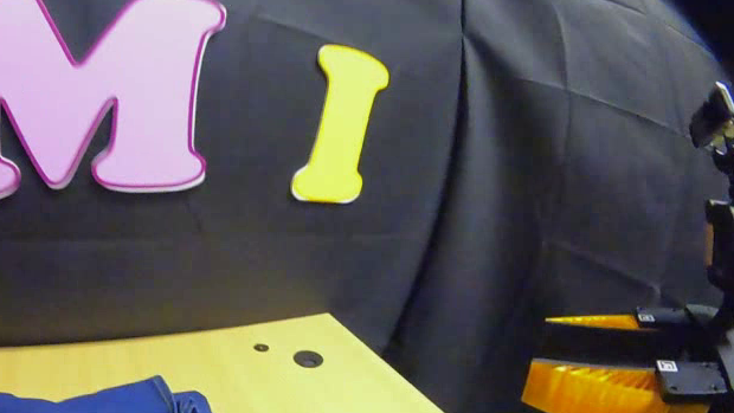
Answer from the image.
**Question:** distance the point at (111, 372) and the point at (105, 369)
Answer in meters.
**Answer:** 0.011 meters

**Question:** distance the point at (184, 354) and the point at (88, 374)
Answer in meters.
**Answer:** 0.150 meters

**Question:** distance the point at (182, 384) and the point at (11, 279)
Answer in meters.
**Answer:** 0.283 meters

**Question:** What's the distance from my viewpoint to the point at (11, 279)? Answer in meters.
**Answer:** 0.299 meters

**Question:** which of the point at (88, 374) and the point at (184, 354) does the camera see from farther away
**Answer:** the point at (184, 354)

